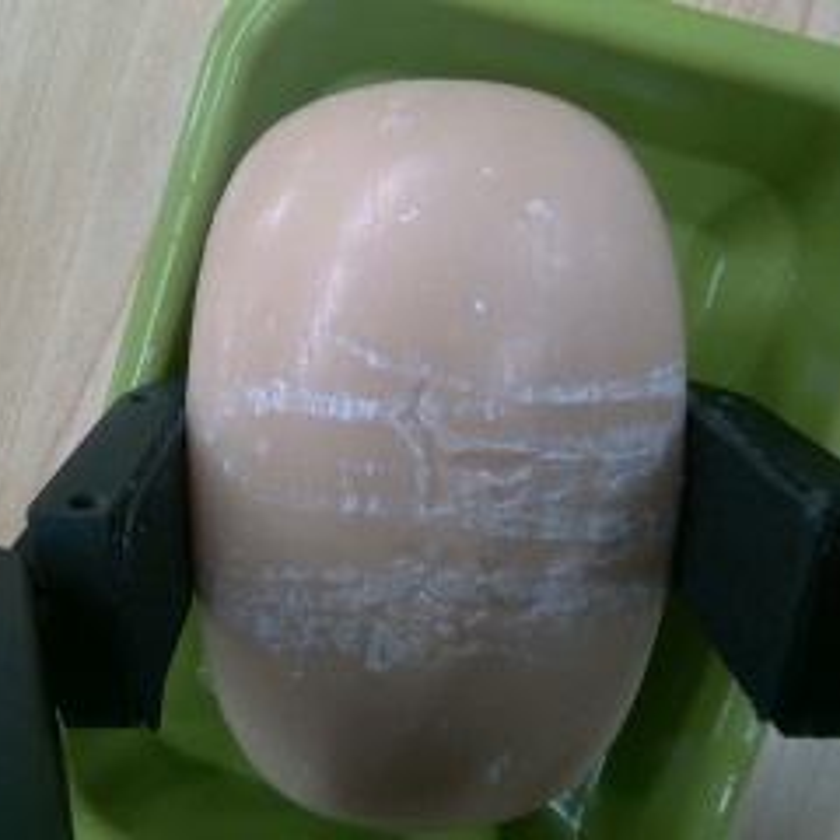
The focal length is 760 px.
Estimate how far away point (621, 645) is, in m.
0.078
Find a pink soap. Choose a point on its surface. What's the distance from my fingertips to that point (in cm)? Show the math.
Where the fingertips would meet: at (418, 433), depth ~ 11.2 cm
Pink soap: at (435, 435), depth ~ 7.0 cm
Ahead = object depth - fingertip depth = 7.0 - 11.2 = -4.2 cm
Right of the fingertips ~ -0.2 cm
Down from the fingertips ~ -0.1 cm
Distance = sqrt(ahead**2 + right**2 + down**2) = sqrt((-4.2)**2 + (-0.2)**2 + (-0.1)**2) = 4.2 cm
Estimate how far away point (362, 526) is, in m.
0.071
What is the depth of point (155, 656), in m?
0.075
